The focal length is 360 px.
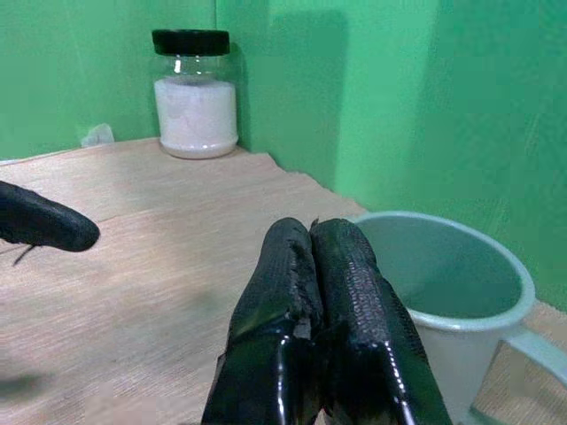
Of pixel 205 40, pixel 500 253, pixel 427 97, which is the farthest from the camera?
pixel 205 40

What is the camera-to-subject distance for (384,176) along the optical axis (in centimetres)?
33.3

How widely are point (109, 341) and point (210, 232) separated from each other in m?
0.130

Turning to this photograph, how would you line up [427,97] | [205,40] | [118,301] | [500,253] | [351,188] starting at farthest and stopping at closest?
[205,40], [351,188], [427,97], [118,301], [500,253]

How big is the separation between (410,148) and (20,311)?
0.309m

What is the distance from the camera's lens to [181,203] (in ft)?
1.214

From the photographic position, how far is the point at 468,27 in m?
0.243

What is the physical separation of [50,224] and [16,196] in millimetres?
17

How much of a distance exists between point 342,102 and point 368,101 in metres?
0.035

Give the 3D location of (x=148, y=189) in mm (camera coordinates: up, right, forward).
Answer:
(21, -151, 400)

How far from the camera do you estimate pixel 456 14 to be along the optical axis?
248 millimetres

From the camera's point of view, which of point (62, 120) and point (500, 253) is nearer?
point (500, 253)

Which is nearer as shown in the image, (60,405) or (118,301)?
(60,405)

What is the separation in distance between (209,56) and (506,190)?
36.0 centimetres

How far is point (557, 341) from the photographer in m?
0.213

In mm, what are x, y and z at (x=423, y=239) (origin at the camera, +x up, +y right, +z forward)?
(-17, 74, 188)

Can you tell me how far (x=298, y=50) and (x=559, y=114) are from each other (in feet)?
0.854

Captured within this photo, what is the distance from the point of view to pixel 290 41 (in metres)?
0.398

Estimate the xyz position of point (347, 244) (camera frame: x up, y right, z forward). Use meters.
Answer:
(-0.008, 0.014, 0.078)

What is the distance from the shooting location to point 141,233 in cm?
31.6

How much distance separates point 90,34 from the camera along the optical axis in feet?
1.545

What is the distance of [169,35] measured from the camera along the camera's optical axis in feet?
1.389

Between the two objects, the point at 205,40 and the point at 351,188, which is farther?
the point at 205,40
